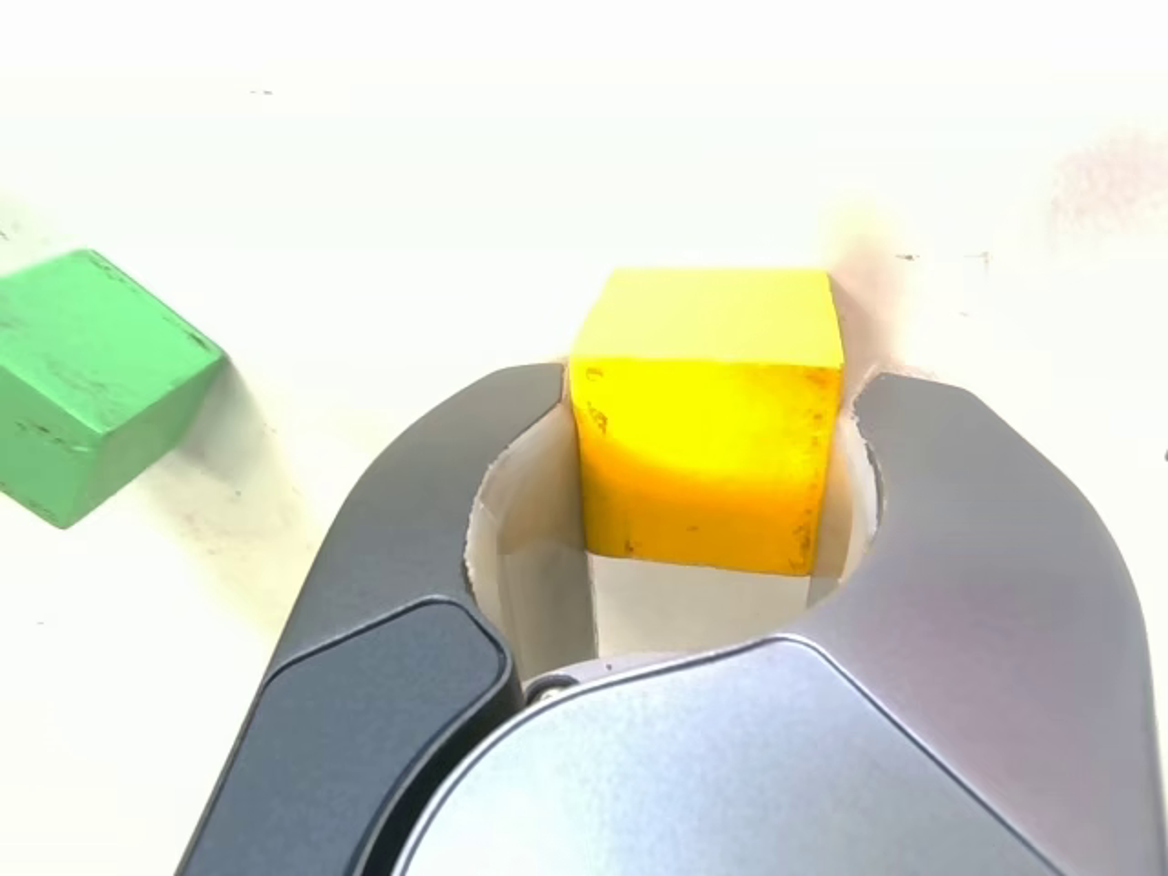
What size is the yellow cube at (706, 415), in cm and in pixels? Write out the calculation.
Actual span ~ 5.2 cm
Edges: (706, 271), (706, 564)
Apparent span = 564 - 271 = 293 px
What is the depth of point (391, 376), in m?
0.167
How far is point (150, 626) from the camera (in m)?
0.249
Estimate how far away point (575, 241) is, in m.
0.140
